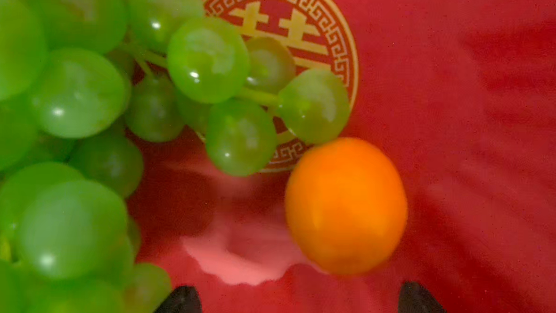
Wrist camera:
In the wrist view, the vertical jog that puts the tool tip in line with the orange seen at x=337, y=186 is 4 cm up.
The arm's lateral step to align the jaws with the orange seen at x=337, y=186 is 1 cm to the right.
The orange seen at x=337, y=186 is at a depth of 7 cm.
